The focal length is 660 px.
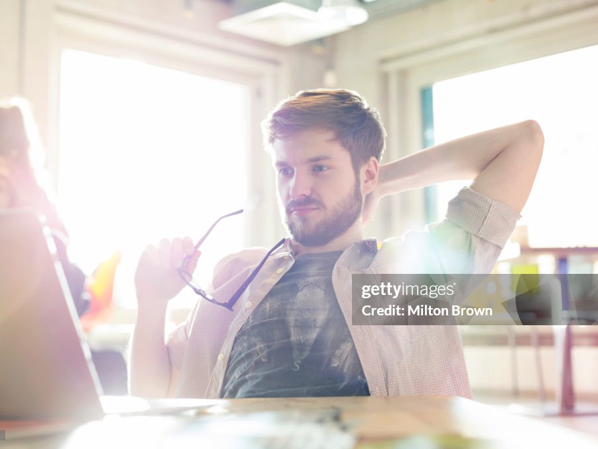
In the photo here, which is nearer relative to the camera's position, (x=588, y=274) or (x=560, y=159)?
(x=588, y=274)

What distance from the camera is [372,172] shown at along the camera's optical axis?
4.70 feet

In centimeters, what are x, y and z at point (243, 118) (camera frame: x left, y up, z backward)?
(42, 80, -493)

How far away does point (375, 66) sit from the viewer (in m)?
4.74

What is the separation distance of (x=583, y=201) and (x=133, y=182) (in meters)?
2.73

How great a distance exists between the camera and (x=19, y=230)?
1.77ft

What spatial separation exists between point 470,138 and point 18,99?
243 centimetres

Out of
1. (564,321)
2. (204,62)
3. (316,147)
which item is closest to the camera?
(316,147)

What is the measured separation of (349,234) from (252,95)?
12.2ft

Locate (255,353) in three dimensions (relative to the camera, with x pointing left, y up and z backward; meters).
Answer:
(0.07, -0.22, -1.13)

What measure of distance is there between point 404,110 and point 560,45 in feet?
3.82

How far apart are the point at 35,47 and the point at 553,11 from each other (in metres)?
2.97

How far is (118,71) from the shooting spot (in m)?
4.19

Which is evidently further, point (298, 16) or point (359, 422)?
point (298, 16)

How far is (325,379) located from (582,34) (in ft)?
11.6

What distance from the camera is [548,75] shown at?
403 centimetres

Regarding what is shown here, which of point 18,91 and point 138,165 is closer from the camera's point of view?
point 18,91

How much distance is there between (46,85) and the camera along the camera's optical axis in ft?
12.0

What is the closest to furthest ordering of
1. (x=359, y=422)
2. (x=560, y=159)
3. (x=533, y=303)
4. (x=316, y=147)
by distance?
(x=359, y=422)
(x=316, y=147)
(x=533, y=303)
(x=560, y=159)

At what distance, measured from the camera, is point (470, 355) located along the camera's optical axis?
165 inches

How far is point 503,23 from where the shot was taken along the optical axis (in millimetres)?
4064

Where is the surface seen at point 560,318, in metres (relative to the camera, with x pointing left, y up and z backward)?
(-1.12, -0.40, -2.83)

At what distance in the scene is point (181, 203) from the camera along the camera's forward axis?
4.42m
